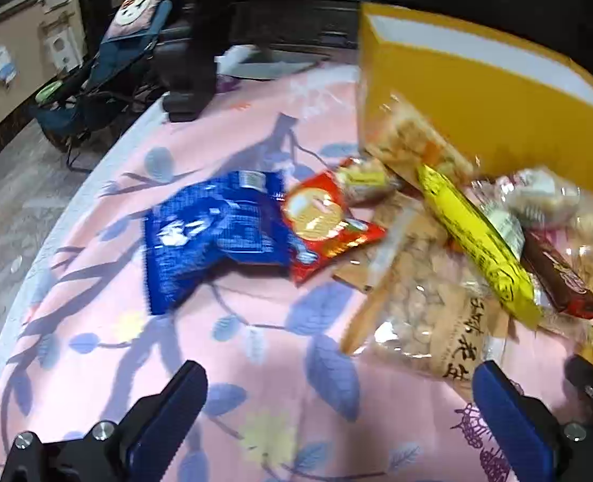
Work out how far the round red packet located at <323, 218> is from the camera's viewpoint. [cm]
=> 20.8 centimetres
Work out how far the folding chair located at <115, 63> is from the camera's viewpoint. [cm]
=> 152.5 centimetres
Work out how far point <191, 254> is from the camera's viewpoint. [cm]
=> 18.6 centimetres
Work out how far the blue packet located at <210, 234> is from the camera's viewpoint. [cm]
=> 18.4 centimetres
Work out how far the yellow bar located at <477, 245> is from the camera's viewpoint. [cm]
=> 17.7 centimetres
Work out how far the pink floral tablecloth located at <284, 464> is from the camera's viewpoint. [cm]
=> 13.7 centimetres
